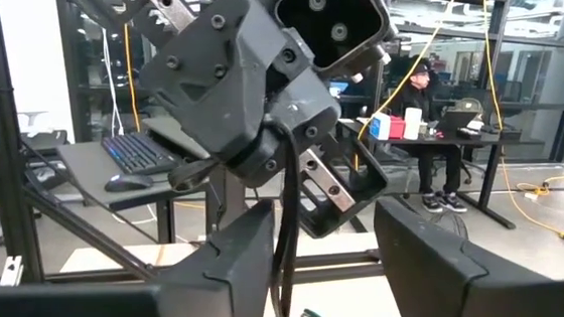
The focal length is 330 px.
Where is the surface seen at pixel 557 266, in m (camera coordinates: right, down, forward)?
(2.090, 0.819, 2.337)

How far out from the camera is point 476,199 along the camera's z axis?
10.840 ft

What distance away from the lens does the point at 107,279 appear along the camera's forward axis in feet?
2.238

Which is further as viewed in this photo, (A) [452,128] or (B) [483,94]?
(B) [483,94]

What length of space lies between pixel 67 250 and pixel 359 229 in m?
2.175

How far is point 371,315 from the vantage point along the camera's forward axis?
0.627 m

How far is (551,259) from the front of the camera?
2.434 meters

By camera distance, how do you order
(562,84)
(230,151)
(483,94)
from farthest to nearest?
(562,84) > (483,94) > (230,151)

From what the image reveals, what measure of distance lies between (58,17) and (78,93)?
0.720 metres

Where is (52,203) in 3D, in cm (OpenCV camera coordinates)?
(-39.7, 7.9, 58.1)

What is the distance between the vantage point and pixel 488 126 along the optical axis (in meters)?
2.918

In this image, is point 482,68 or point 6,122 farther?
point 482,68

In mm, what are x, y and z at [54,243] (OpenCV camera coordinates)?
(-1539, 574, 2275)

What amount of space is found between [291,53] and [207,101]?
0.194 feet

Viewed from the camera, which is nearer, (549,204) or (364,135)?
(364,135)

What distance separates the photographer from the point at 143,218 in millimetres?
2605

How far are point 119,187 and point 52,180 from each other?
2470 millimetres

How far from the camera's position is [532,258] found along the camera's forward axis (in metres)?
2.444

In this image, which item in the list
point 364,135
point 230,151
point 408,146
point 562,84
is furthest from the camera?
point 562,84

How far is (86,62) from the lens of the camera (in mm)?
3404

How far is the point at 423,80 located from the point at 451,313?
3121 millimetres

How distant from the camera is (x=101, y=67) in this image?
11.229ft

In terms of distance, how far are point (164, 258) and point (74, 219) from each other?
244mm
